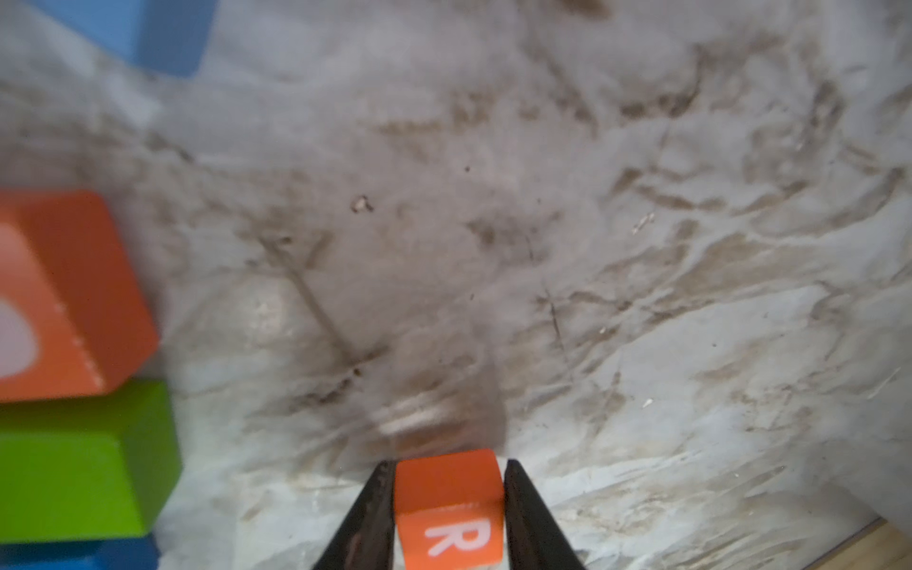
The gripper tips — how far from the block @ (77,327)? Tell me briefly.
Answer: 8.7 centimetres.
